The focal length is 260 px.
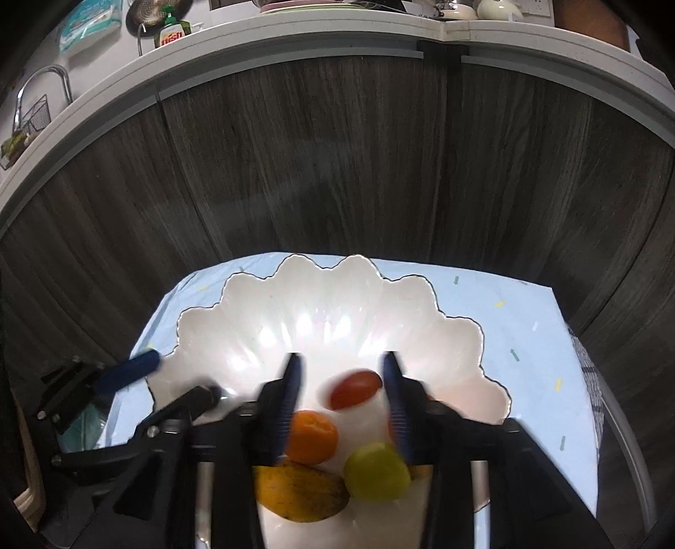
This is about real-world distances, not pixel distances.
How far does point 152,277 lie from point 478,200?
0.590 meters

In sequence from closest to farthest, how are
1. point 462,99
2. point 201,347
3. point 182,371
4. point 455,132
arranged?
point 182,371
point 201,347
point 462,99
point 455,132

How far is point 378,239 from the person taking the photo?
1.706ft

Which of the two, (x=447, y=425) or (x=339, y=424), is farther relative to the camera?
(x=339, y=424)

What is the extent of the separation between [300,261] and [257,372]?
117mm

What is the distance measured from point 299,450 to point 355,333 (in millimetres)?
123

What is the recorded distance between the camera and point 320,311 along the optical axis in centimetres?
25.4

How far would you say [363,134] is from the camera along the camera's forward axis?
0.353m

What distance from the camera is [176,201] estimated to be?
313mm

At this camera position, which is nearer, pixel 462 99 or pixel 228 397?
pixel 228 397

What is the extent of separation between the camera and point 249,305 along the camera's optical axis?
24.5 cm

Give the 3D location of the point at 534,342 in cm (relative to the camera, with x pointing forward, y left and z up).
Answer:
(22.6, -21.4, -5.7)

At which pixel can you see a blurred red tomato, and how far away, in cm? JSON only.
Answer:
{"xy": [354, 389], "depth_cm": 11.9}

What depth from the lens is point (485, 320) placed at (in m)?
0.257

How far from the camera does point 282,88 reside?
0.866 feet

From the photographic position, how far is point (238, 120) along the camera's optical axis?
0.898ft

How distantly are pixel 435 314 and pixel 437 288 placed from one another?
9.9 centimetres

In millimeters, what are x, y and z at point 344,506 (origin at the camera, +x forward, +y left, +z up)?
(142, -2, -158)
